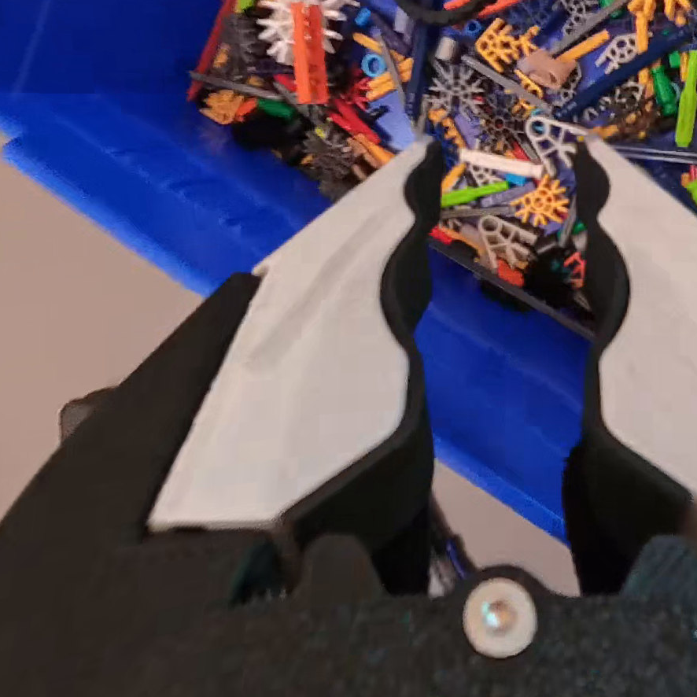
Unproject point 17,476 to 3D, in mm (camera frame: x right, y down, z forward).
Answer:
(-165, 59, 416)

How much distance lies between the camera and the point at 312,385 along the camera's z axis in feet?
0.270

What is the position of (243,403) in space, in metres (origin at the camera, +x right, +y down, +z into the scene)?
(-0.011, 0.005, 0.082)

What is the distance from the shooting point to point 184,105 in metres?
0.273

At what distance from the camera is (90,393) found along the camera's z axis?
362 millimetres

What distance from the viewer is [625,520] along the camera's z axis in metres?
0.072

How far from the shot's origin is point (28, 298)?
14.77 inches

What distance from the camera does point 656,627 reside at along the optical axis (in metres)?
0.052

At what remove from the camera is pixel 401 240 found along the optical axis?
3.95 inches

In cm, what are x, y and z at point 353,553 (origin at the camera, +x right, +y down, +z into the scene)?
(0.2, 1.8, 6.6)

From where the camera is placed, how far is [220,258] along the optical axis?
0.659ft

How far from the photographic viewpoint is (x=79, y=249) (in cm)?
35.1
